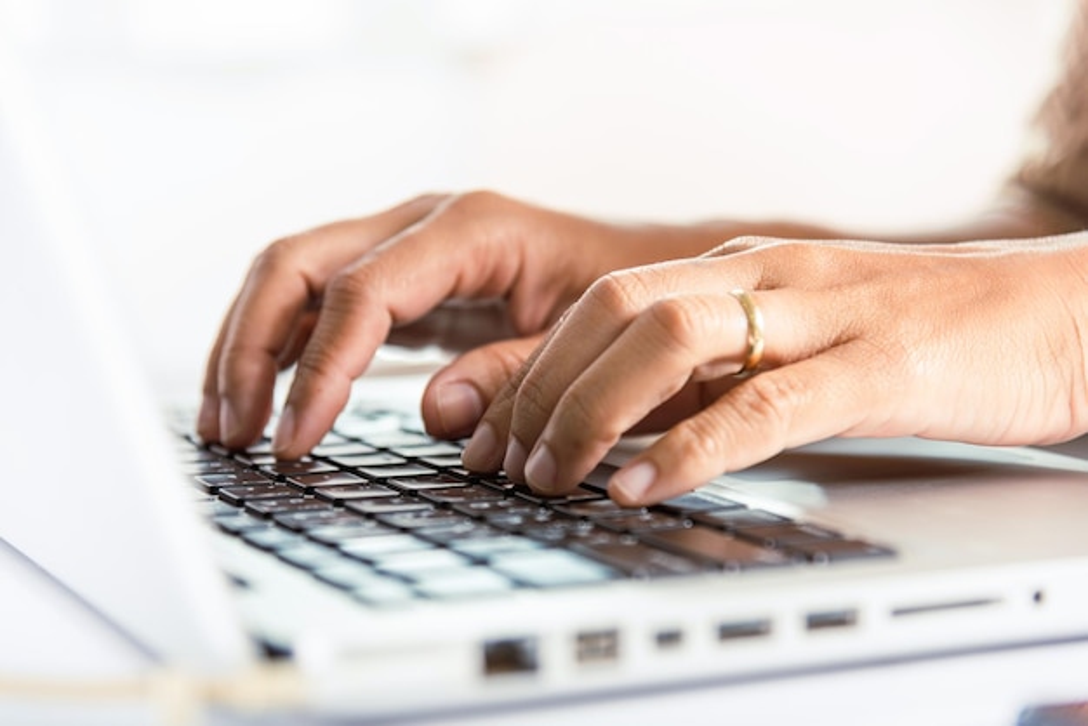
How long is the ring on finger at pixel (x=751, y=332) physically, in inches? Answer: 0.8
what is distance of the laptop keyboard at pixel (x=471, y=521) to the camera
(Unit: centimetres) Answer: 57.2
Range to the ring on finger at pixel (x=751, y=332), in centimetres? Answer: 61.0
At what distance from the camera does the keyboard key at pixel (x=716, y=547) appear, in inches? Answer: 20.9
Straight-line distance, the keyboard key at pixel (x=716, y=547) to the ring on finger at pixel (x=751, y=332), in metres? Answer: 0.094
